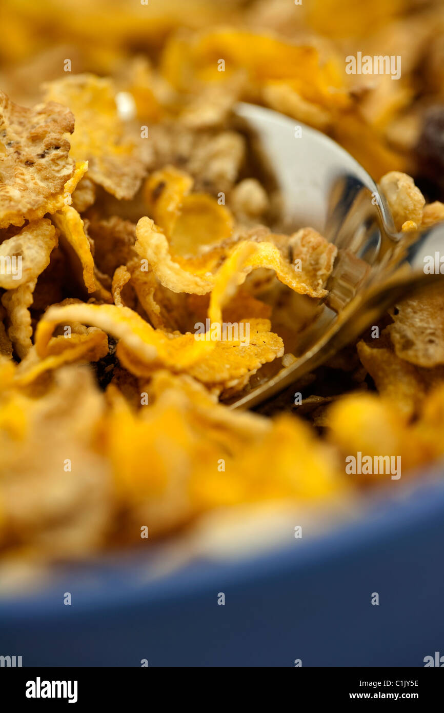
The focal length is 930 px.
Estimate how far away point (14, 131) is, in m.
0.129
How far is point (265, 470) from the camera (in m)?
0.096
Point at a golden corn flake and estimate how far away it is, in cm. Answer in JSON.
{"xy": [204, 276], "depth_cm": 12.5}
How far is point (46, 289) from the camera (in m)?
0.129
